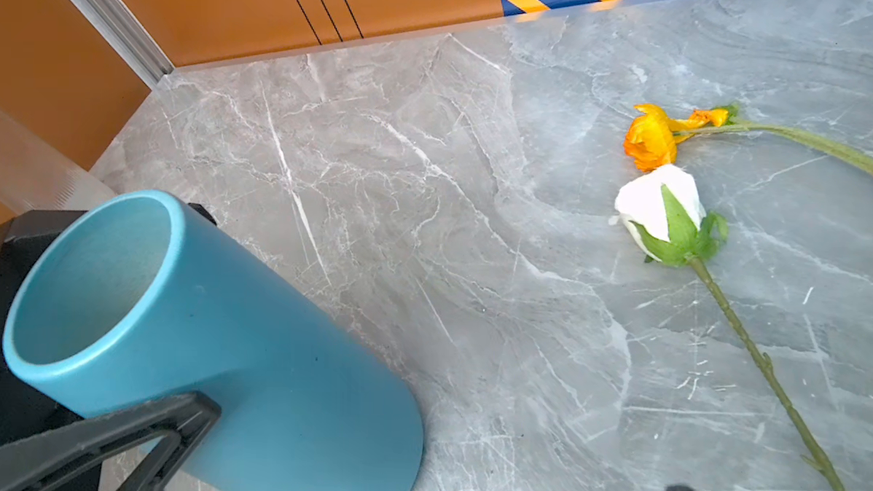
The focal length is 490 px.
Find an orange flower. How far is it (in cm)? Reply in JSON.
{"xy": [651, 140], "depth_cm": 34.6}
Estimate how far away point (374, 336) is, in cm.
37.5
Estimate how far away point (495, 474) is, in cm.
29.0
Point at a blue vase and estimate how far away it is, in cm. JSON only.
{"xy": [146, 312], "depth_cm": 14.9}
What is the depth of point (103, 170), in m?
0.70
